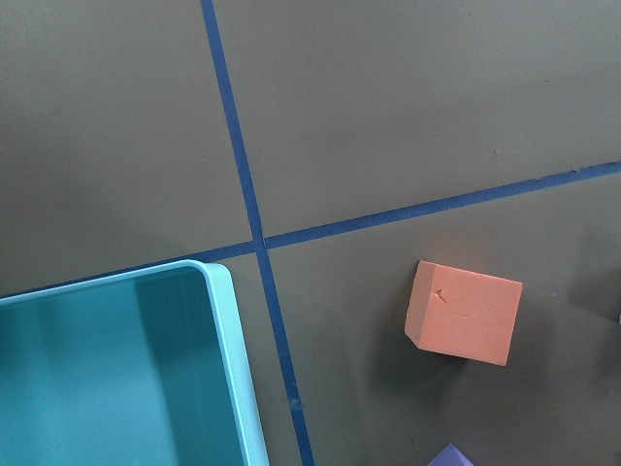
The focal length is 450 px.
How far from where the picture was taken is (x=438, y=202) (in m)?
0.372

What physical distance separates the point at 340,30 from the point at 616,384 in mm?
372

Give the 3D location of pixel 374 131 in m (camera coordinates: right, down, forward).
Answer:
(0.052, -0.086, 0.372)

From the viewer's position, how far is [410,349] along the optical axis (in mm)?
374

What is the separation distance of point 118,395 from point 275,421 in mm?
131

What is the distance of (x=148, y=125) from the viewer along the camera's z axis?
37.4 centimetres

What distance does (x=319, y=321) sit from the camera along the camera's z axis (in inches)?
14.72

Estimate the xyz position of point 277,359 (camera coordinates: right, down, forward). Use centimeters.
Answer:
(-2.8, 10.3, 37.5)

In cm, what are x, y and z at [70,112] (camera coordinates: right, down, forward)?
(-20.0, -10.3, 37.4)

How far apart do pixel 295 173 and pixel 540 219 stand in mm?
206

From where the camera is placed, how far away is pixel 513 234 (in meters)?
0.371

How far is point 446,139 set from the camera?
0.371 meters

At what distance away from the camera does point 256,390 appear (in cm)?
37.5

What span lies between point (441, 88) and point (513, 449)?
0.305 meters

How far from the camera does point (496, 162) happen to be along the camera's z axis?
1.217 ft

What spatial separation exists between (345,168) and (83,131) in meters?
0.219

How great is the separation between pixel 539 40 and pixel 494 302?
0.223m

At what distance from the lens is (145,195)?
1.227 feet
